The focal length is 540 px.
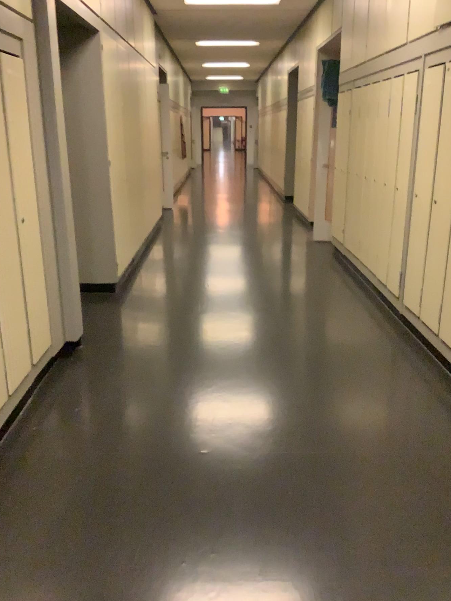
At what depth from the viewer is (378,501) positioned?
214 cm

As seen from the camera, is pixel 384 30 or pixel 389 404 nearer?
pixel 389 404

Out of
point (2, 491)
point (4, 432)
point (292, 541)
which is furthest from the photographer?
point (4, 432)

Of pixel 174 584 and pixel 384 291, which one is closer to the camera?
pixel 174 584

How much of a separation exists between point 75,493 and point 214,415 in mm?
837

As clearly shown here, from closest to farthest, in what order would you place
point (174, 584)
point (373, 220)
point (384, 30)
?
point (174, 584) < point (384, 30) < point (373, 220)

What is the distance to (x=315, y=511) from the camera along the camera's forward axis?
2094mm

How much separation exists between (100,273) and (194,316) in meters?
1.05

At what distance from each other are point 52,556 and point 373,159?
3.93m

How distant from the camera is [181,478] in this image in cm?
229

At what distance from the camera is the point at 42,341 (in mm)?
2968

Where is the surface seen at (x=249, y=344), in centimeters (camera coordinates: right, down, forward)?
(17, 30, 369)

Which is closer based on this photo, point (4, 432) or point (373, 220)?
point (4, 432)

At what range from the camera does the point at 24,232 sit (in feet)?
8.89

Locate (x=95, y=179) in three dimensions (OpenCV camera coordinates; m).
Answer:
(-1.07, -0.99, 4.42)

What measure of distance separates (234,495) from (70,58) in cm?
356

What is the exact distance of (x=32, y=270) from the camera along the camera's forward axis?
2.81m

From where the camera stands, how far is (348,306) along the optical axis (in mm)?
4440

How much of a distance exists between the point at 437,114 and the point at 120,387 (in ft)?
8.19

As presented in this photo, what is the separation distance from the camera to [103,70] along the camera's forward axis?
14.1 ft

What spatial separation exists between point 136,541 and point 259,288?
3.18 m

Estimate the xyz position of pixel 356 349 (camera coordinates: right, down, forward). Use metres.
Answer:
(0.87, 0.32, 3.60)

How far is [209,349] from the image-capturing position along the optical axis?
3607mm
